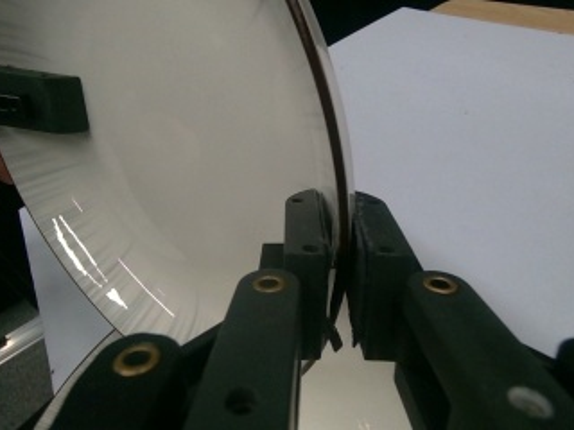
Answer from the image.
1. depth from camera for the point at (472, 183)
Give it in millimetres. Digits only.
251
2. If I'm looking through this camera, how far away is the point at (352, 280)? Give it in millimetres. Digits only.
87
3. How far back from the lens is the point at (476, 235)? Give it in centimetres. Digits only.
22.2
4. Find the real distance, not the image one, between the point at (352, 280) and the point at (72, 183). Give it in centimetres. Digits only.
16.0
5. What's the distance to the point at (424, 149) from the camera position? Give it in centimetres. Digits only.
28.7
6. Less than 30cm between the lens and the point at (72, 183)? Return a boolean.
true
